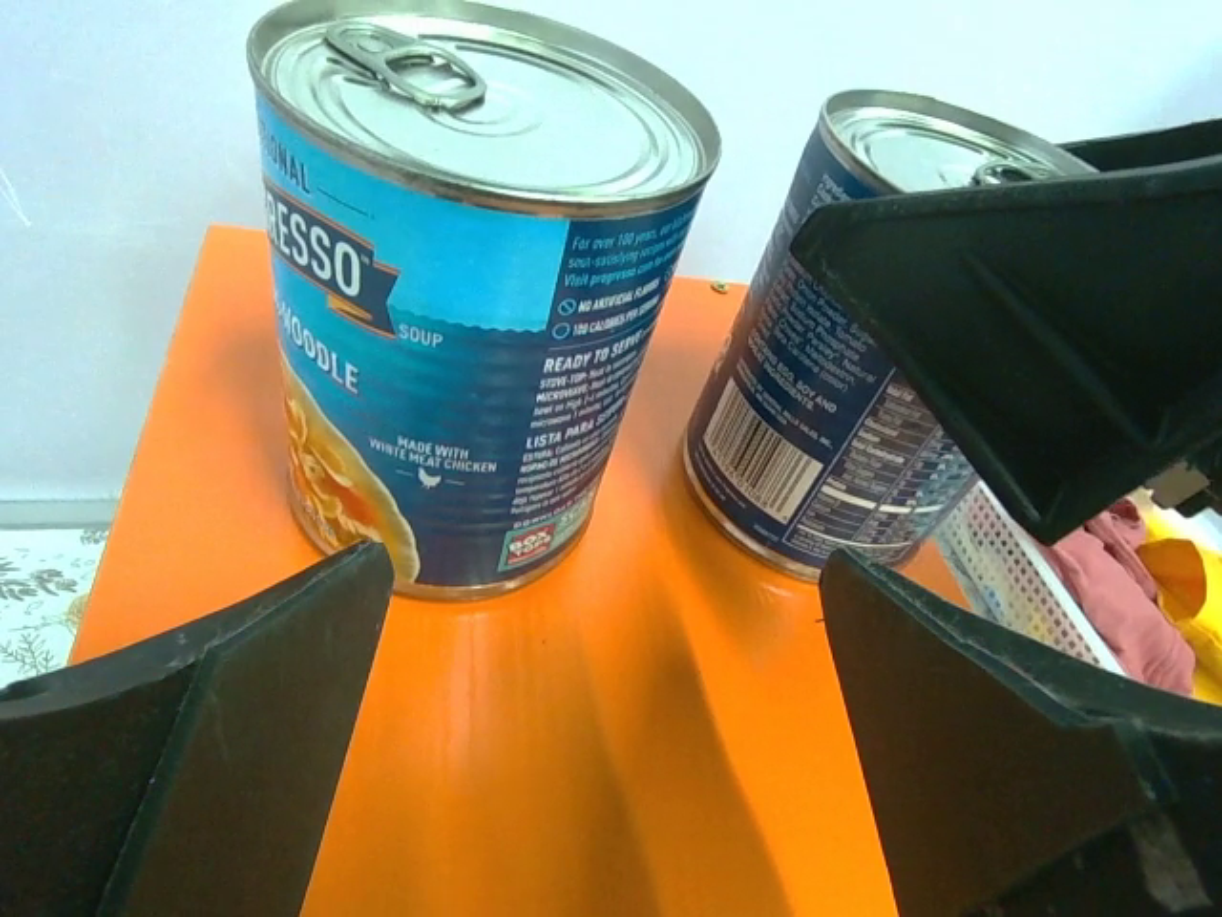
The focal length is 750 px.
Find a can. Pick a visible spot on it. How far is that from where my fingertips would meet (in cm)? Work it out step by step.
Where the fingertips would meet: pixel (597, 561), depth: about 14.9 cm
Can: pixel (485, 176), depth: about 11.5 cm
Forward = object depth - fingertip depth = 11.5 - 14.9 = -3.4 cm
Right of the fingertips: about -1.7 cm
Down from the fingertips: about -6.4 cm
Straight-line distance = sqrt(forward^2 + right^2 + down^2) = sqrt((-3.4)^2 + (-1.7)^2 + (-6.4)^2) = 7.4 cm
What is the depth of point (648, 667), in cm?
18.7
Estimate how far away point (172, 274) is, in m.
0.451
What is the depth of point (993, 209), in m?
0.129
